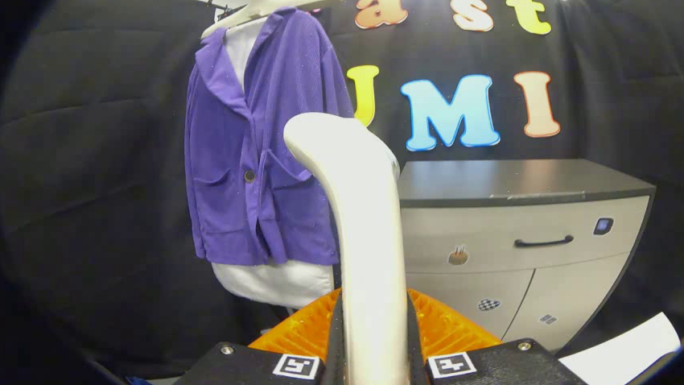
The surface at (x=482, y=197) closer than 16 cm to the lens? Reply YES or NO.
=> NO
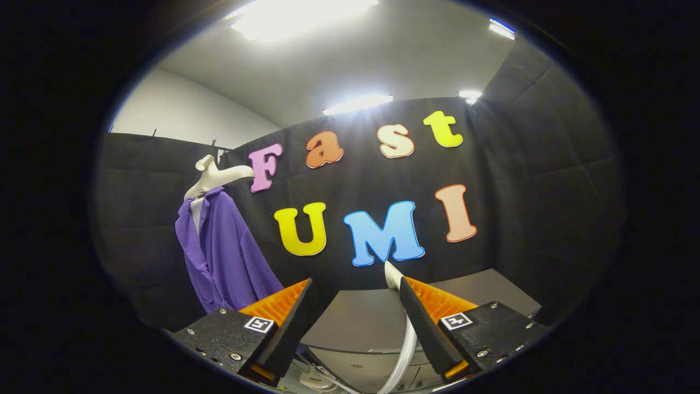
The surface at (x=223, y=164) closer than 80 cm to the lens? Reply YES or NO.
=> NO
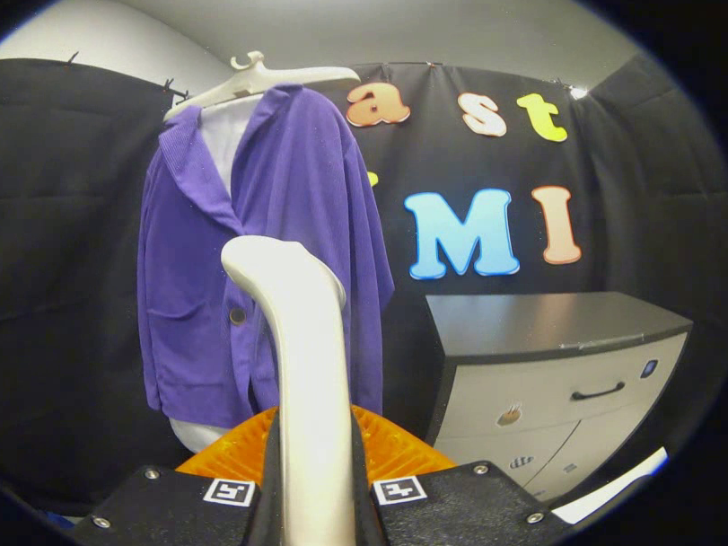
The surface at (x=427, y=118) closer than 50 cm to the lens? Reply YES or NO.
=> NO
